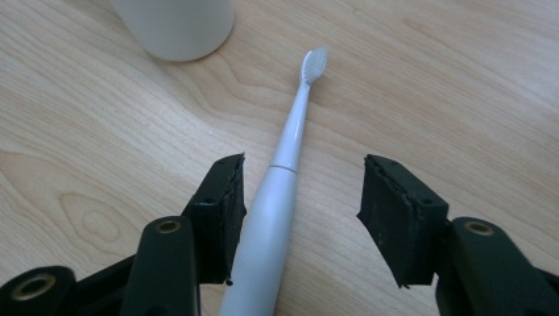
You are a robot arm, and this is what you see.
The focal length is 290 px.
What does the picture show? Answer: A white electric toothbrush lies on a light wood-grain surface between two black gripper jaws, with part of a white rounded object behind it.
What's the z-distance of the toothbrush at (281, 178) from the camera, in cm? Answer: 15.2 centimetres
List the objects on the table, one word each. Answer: toothbrush, cup
Which is closer to where the photo was taken from, the point at (529, 256) or the point at (493, 117)? Answer: the point at (529, 256)
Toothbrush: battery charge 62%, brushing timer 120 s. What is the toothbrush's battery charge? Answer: The toothbrush's battery charge is 62%.
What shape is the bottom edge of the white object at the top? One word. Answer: Curved
Looking at this photo, what's the depth of the point at (361, 156), in cm? Answer: 17.3 centimetres
